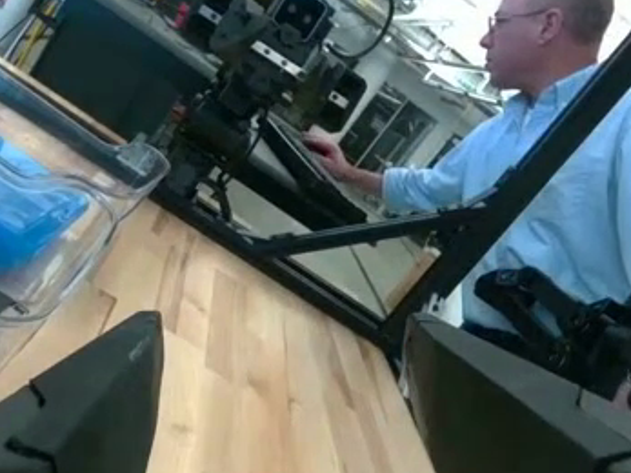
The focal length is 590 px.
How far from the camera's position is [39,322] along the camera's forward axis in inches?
11.14

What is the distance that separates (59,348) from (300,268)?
0.314 m

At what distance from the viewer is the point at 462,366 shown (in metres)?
0.088

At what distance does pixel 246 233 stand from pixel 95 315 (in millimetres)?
238

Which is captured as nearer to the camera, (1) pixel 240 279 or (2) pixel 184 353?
(2) pixel 184 353

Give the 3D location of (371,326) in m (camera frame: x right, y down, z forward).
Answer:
(0.052, 0.087, 0.585)

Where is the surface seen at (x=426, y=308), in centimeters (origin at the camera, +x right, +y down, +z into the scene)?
(13.0, 8.6, 73.3)

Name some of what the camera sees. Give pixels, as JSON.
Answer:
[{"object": "person", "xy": [593, 177]}]

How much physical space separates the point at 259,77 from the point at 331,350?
325 millimetres

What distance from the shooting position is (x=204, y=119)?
66.8 centimetres

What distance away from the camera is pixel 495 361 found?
0.289ft

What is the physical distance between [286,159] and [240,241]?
221mm

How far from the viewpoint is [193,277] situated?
42.7cm

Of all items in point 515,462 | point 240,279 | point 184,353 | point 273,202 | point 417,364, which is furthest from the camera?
point 273,202

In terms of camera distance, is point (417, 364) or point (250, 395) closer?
point (417, 364)

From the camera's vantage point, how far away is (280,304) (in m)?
0.486

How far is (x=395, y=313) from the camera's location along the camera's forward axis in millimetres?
651

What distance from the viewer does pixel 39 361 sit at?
0.270 metres
